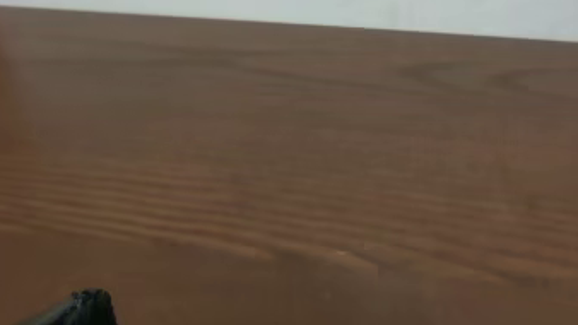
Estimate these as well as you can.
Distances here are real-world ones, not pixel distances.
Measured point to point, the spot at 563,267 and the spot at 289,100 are 0.266 m apart.
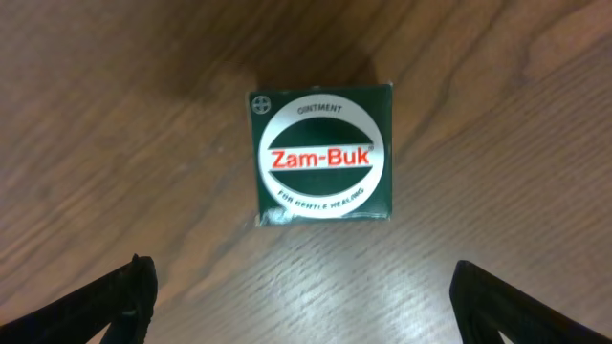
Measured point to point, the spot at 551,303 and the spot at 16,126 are 0.315 m apart.
